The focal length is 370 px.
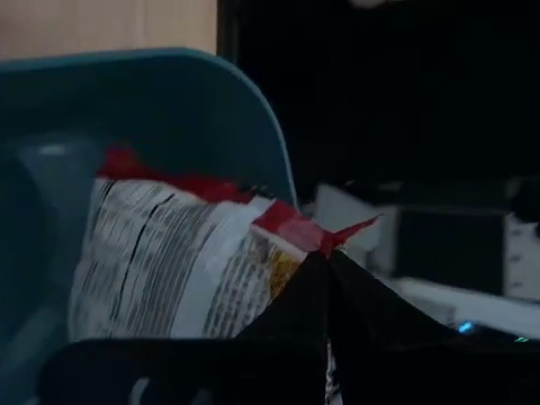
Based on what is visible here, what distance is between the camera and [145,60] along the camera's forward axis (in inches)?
4.95

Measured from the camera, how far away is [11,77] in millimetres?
105

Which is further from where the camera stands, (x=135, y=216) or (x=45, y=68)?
(x=135, y=216)

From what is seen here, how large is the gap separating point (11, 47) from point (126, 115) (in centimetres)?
8.5

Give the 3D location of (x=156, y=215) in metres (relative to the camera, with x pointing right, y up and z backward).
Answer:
(-0.046, -0.005, -0.155)

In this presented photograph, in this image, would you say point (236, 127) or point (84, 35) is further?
point (84, 35)

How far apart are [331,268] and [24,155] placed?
0.151 metres

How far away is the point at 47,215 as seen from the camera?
17.7 centimetres

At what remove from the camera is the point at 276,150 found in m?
0.156

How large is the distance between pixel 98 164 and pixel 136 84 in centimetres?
6.1

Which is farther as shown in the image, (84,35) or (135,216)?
(84,35)

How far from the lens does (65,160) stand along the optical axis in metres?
0.179

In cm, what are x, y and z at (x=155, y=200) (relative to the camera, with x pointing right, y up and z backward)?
(-4.9, 0.1, -16.0)

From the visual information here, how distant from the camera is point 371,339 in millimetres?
59

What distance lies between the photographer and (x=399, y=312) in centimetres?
6.6

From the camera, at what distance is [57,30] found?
209 millimetres

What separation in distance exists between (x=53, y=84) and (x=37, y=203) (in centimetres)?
7.4
